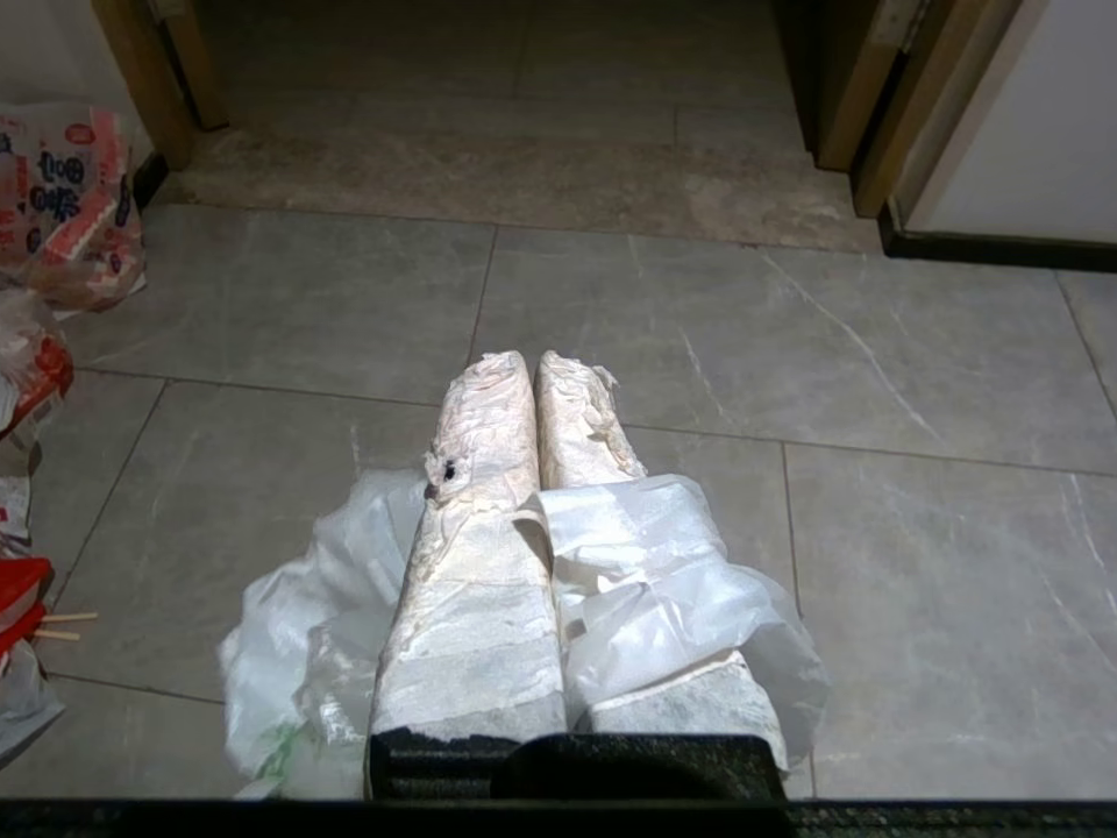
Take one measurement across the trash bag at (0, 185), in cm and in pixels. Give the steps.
Real span ≈ 24.4 cm
Edge pixels: (0, 104), (0, 288)
Apparent span = 288 − 104 = 184 px
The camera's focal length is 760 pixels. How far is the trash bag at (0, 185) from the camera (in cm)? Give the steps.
Depth = focal length × real span ÷ apparent span = 760 × 24.4 ÷ 184 = 100.8 cm
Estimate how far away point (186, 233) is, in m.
1.206
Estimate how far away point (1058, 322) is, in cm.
100.4
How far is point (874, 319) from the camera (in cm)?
102.3
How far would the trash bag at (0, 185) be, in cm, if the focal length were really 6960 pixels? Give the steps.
Depth = focal length × real span ÷ apparent span = 6960 × 24.4 ÷ 184 = 923.0 cm
